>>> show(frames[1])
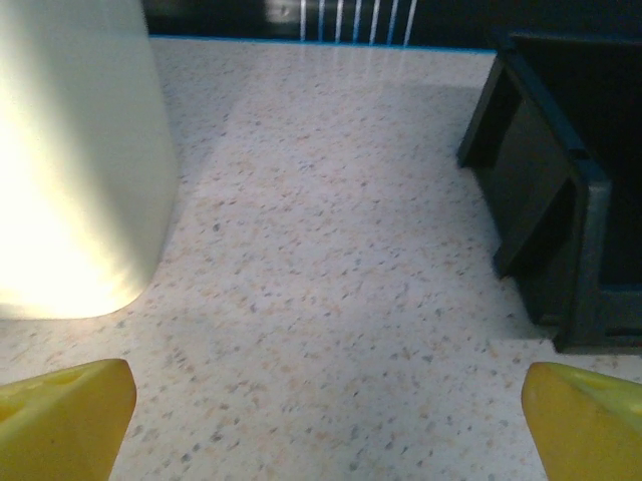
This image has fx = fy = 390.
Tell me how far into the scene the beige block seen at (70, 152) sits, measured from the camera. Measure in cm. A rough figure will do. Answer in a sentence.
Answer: The estimated depth of the beige block seen at (70, 152) from the camera is 13cm.
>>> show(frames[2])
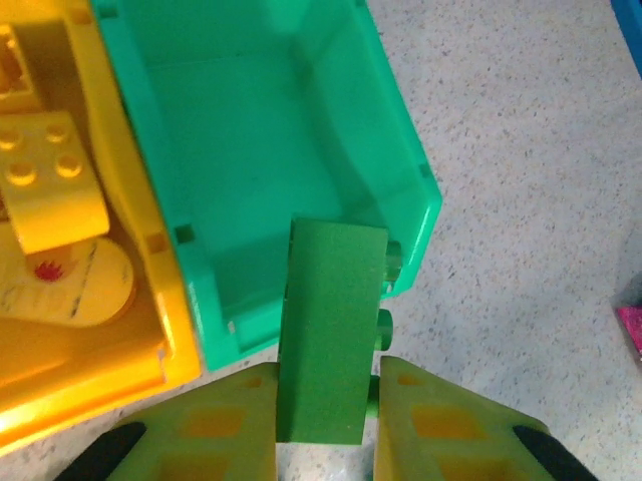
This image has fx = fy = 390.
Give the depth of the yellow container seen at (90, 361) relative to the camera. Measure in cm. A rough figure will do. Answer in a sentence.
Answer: The yellow container seen at (90, 361) lies at roughly 16cm from the camera.
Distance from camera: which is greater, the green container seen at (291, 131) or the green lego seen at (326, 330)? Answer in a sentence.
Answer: From the camera's viewpoint, the farther of the green container seen at (291, 131) and the green lego seen at (326, 330) is the green container.
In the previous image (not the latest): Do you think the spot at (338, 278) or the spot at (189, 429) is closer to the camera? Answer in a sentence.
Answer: For the spot at (338, 278) versus the spot at (189, 429), closer to the camera is the spot at (189, 429).
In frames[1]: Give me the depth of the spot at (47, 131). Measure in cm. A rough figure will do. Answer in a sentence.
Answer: The estimated depth of the spot at (47, 131) from the camera is 12cm.
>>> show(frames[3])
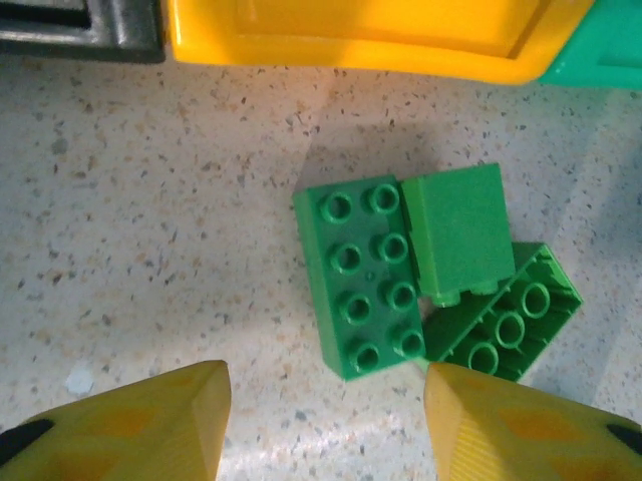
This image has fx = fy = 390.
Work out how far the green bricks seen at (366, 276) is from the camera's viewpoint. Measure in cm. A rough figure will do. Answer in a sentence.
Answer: In camera coordinates, the green bricks seen at (366, 276) have a depth of 13cm.
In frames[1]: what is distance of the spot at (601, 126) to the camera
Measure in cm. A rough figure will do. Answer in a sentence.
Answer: From where the picture was taken, the spot at (601, 126) is about 26cm away.
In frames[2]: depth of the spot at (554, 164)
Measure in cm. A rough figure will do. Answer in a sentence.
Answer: The spot at (554, 164) has a depth from the camera of 33cm.
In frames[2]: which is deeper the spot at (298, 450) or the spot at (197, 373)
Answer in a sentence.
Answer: For the spot at (298, 450) versus the spot at (197, 373), the deeper object is the spot at (298, 450).
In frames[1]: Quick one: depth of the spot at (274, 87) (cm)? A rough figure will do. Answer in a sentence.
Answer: The camera depth at the spot at (274, 87) is 32cm.
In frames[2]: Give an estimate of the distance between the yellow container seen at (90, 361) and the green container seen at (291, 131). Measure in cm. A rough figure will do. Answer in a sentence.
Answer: A straight line from the yellow container seen at (90, 361) to the green container seen at (291, 131) would be 17cm long.
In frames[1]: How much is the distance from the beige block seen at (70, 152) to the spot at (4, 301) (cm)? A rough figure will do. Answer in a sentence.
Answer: A string stretched from the beige block seen at (70, 152) to the spot at (4, 301) would measure 8cm.
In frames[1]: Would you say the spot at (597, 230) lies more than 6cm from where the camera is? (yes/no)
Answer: Yes
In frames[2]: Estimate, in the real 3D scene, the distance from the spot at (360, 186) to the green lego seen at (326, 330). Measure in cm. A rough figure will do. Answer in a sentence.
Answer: The actual distance between the spot at (360, 186) and the green lego seen at (326, 330) is close to 15cm.
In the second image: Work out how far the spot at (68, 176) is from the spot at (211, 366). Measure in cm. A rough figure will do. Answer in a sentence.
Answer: Taking depth into account, the spot at (68, 176) and the spot at (211, 366) are 10cm apart.
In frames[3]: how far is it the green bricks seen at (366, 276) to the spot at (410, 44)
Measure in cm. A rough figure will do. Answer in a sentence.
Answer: In the real scene, the green bricks seen at (366, 276) and the spot at (410, 44) are separated by 7cm, point to point.
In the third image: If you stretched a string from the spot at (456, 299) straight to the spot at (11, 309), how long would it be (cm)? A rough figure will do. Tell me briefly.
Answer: Straight-line distance, the spot at (456, 299) to the spot at (11, 309): 13cm.
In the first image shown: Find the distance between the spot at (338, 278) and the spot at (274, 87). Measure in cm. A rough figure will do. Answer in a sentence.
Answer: Measured in 3D, the distance from the spot at (338, 278) to the spot at (274, 87) is 20cm.
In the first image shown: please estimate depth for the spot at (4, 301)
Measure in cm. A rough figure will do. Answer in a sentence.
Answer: The z-distance from the camera to the spot at (4, 301) is 16cm.
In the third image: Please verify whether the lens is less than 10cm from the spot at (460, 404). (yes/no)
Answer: Yes
